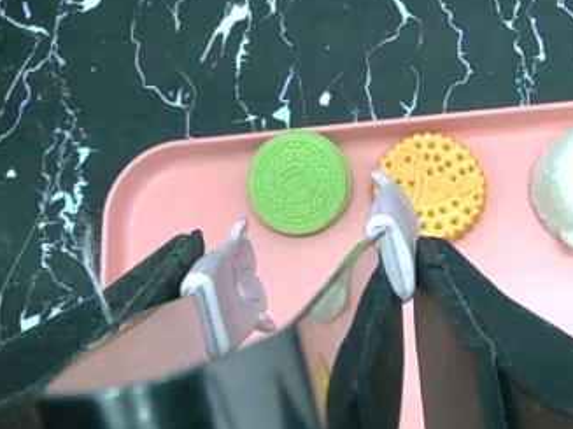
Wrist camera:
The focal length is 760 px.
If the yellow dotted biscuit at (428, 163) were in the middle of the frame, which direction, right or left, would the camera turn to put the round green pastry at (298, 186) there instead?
left

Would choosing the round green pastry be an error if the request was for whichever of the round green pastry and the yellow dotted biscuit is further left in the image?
no

